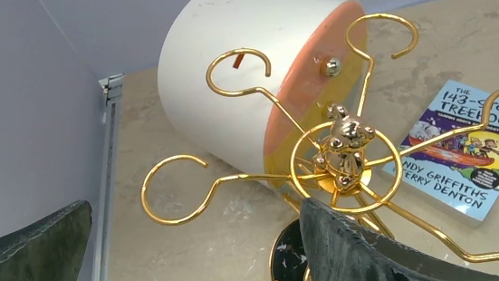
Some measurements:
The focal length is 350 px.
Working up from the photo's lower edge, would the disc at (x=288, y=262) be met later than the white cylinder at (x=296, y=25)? no
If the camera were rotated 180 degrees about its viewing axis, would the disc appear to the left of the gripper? yes
